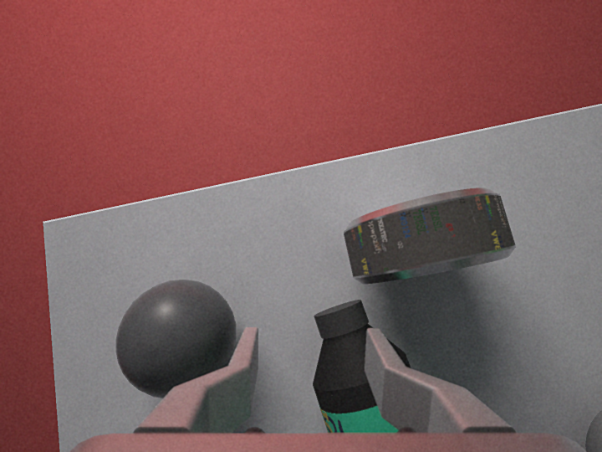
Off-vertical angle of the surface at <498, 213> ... 48 degrees
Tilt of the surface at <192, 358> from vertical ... 53 degrees
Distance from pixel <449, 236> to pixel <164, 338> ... 145 mm
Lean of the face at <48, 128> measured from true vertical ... 90 degrees
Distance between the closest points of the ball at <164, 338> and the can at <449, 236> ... 75 mm
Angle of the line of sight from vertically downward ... 9 degrees
